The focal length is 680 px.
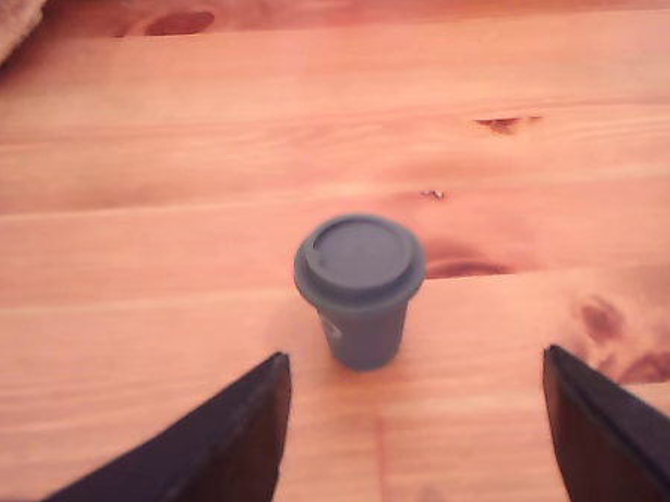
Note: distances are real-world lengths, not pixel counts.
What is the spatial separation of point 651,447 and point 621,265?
15.1cm

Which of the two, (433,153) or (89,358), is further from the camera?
(433,153)

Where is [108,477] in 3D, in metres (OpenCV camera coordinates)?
(-0.029, 0.029, 0.091)

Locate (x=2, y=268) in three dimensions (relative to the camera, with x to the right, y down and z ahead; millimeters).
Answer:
(-112, 6, 241)

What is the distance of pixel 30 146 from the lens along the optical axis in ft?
0.949

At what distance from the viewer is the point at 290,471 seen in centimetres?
18.6

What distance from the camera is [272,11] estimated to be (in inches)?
14.53

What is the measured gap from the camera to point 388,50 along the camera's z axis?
13.15 inches

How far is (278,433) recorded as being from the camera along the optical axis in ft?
0.405

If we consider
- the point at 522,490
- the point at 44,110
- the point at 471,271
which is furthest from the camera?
the point at 44,110

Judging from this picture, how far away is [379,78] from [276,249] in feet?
0.386

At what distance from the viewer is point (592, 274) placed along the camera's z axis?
226 millimetres

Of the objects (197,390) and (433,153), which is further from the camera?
(433,153)

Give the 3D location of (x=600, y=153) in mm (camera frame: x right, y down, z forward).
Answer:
(109, -40, 269)

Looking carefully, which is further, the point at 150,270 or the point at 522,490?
the point at 150,270

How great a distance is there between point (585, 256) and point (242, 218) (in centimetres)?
12.4

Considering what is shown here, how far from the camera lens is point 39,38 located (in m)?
0.358

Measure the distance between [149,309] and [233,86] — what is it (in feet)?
0.431

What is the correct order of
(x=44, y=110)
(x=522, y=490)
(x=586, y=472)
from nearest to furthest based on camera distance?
(x=586, y=472) < (x=522, y=490) < (x=44, y=110)

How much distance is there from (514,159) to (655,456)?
0.195 metres

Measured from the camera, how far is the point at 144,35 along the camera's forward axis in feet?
1.166

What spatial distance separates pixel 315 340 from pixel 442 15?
22.2cm

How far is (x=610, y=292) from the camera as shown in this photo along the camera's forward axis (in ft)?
0.723
